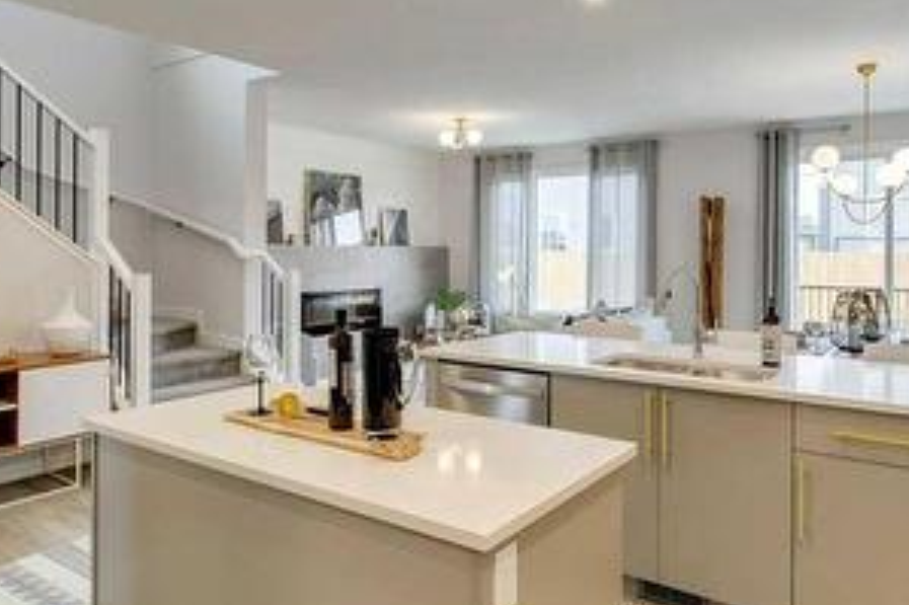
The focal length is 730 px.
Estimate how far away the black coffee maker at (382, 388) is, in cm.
175.4
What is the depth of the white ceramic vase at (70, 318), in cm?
400.4
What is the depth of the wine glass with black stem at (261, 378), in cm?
207.2
